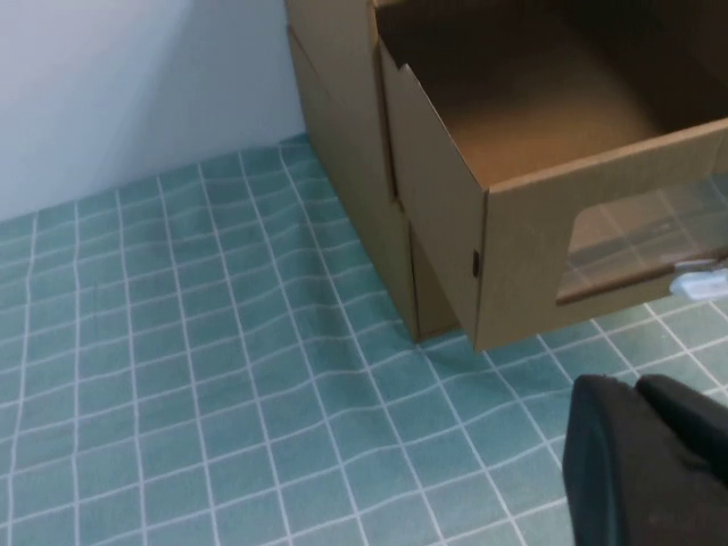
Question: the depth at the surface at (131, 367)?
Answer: About 0.500 m from the camera.

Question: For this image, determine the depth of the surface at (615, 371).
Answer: 0.458 m, roughly.

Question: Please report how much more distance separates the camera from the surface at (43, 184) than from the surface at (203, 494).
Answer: Estimated 0.226 m.

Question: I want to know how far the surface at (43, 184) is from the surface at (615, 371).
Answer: I'd say 0.522 m.

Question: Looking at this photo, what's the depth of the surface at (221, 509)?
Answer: It's 0.413 m away.

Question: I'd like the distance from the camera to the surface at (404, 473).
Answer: Estimated at 0.418 m.

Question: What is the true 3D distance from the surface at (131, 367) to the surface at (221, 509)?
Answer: Roughly 0.140 m.

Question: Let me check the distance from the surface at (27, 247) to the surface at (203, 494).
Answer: The distance is about 0.317 m.

